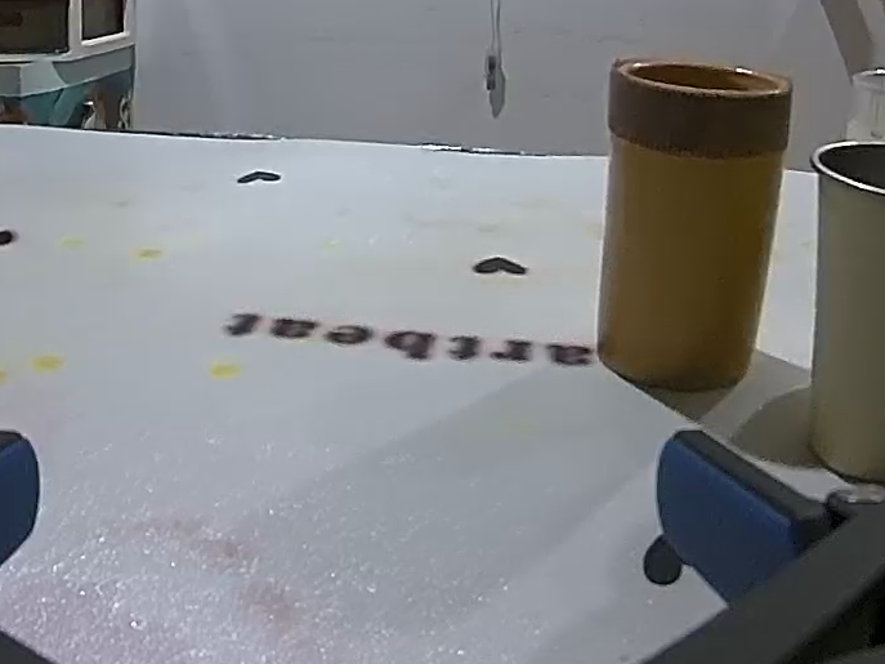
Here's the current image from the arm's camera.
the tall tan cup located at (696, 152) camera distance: 0.32 m
